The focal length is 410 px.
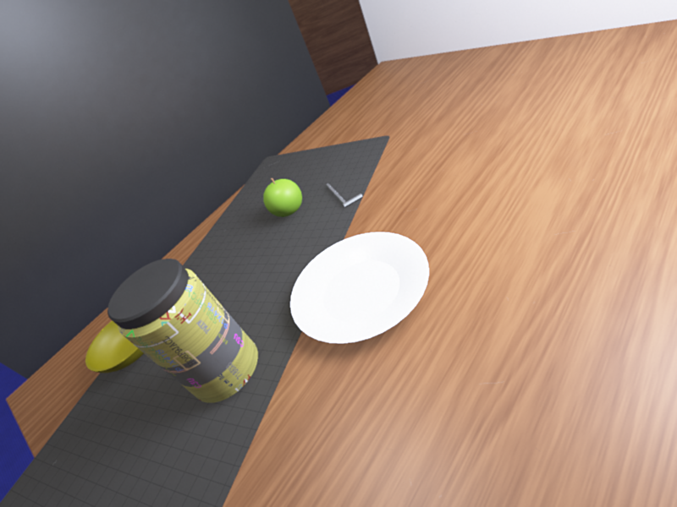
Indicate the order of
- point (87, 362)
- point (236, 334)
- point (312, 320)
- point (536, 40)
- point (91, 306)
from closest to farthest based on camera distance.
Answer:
point (236, 334), point (312, 320), point (87, 362), point (536, 40), point (91, 306)

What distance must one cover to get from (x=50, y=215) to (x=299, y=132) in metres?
0.691

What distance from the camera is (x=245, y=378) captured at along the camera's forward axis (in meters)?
0.438

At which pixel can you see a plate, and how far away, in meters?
[360,287], 0.483 meters

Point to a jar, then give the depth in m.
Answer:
(184,329), 0.372 m

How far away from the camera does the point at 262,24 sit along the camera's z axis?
1.079 metres

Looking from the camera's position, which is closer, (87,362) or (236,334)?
(236,334)

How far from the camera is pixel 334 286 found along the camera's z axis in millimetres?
501

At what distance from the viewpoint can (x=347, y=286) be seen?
49.2cm

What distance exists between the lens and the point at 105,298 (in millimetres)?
918

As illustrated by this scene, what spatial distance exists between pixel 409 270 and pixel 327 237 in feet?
0.531

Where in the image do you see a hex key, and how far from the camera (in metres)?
(341, 198), 0.637 metres

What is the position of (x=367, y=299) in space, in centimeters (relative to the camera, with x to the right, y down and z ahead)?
(3.3, 5.3, 46.5)

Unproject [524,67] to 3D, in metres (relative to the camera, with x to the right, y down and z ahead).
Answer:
(0.340, -0.341, 0.744)

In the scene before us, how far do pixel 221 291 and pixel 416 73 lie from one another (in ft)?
2.168

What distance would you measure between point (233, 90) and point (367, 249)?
745 mm

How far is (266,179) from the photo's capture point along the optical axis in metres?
0.801

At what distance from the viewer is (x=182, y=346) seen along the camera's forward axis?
378mm

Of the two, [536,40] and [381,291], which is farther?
[536,40]

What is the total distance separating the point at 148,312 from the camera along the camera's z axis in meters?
0.351
